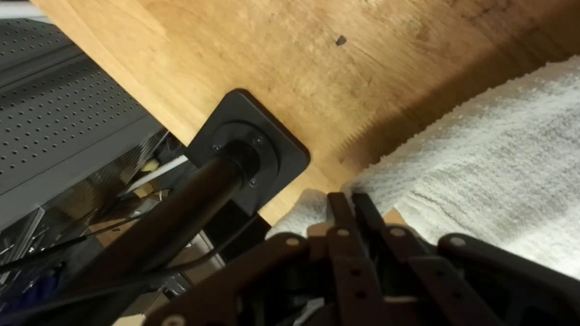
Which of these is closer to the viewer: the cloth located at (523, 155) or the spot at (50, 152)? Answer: cloth located at (523, 155)
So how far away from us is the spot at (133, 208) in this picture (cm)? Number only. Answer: 164.9
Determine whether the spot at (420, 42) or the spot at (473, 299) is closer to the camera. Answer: spot at (473, 299)
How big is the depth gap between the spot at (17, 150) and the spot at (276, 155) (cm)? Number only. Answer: 53.7
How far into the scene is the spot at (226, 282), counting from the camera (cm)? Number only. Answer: 9.8
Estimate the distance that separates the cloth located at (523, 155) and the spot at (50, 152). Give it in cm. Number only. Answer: 94.4
